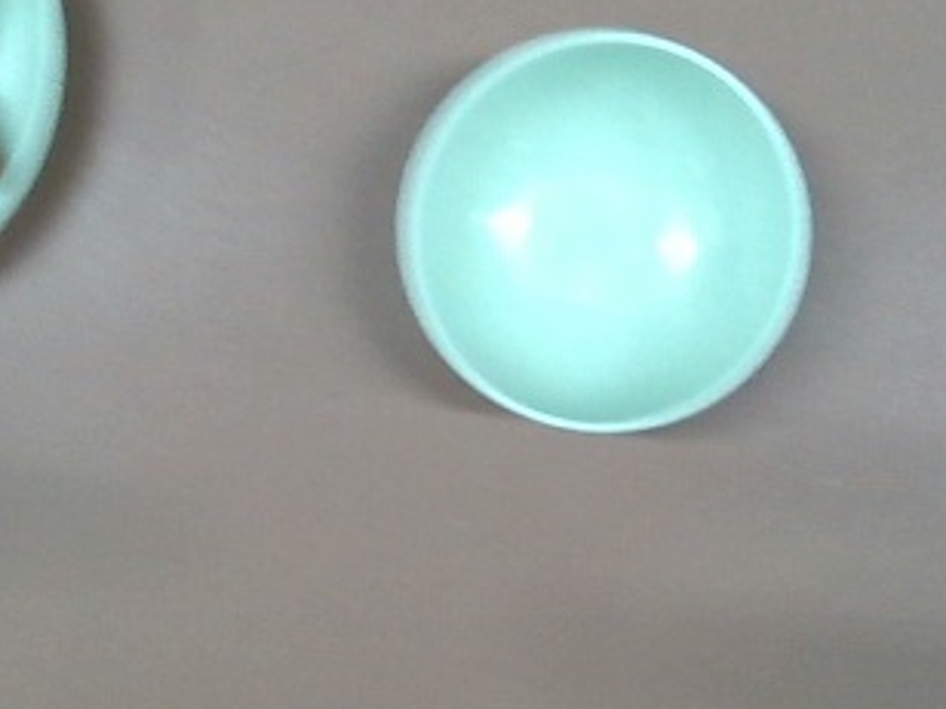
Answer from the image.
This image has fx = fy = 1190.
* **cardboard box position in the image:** No cardboard box visible
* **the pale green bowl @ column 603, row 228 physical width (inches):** 5.4
